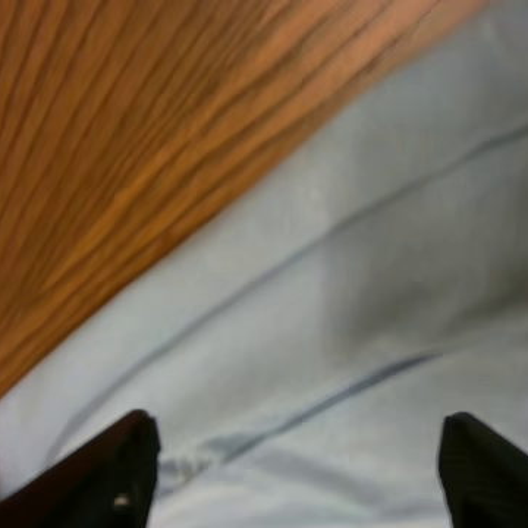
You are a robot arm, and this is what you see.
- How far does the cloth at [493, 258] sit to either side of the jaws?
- The off-center distance of the cloth at [493, 258] from the gripper centerline is 0.060 m right.
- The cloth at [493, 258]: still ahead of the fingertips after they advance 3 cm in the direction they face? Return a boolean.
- True
